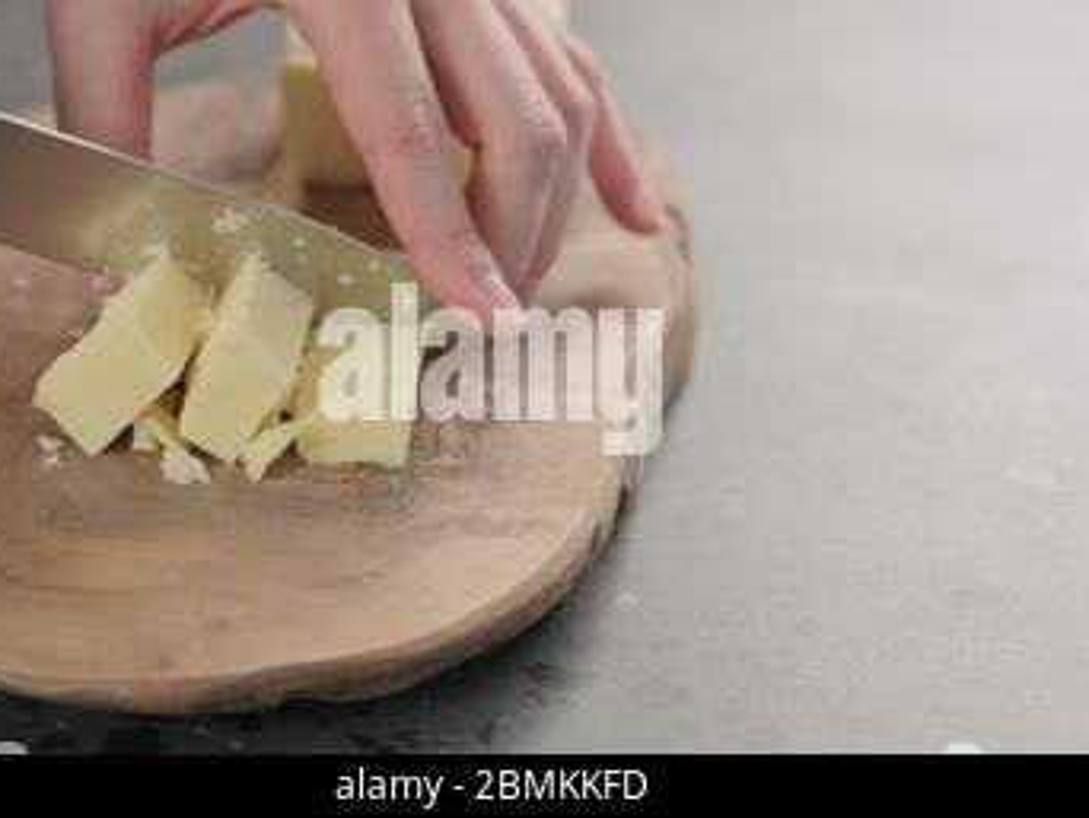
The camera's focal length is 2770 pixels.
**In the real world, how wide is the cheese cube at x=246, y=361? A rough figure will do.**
2 centimetres

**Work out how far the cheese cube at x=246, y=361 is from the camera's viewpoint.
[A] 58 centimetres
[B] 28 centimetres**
[A]

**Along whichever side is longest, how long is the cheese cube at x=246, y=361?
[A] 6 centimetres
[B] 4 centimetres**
[B]

